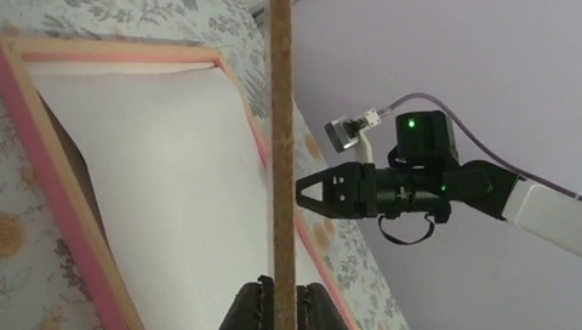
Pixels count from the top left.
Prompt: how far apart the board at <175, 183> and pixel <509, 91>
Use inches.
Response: Somewhere around 21.6in.

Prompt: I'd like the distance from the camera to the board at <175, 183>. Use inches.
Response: That's 20.1in.

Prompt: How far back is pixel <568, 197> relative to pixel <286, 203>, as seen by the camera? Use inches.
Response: Roughly 19.5in.

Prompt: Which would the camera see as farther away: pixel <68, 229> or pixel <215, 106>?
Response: Pixel <215, 106>, I'd say.

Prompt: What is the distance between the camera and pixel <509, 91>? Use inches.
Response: It's roughly 31.6in from the lens.

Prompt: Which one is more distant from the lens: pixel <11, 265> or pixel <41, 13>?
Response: It's pixel <41, 13>.

